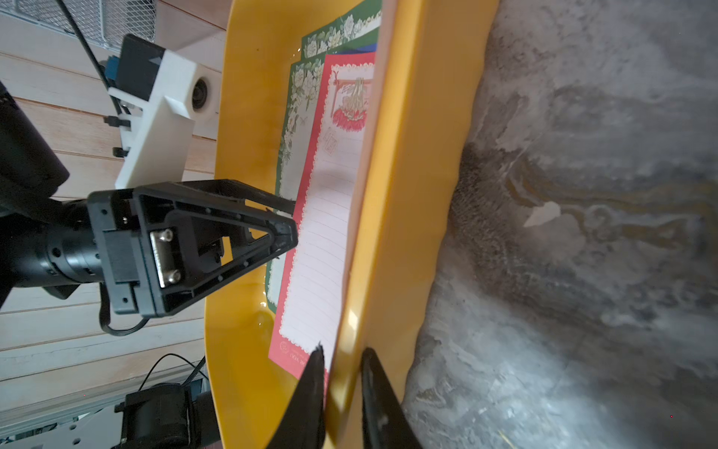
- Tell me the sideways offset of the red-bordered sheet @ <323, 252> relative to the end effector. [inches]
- About 0.7 in left, I think.
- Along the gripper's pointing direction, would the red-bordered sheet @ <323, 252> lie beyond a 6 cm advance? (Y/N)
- Y
